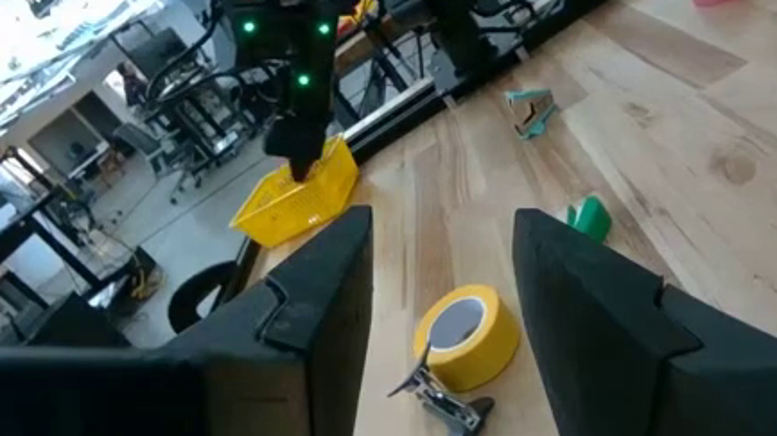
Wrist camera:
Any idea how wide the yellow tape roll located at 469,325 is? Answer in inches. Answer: Roughly 2.2 inches.
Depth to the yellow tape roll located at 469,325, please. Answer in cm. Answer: The depth is 35.0 centimeters.
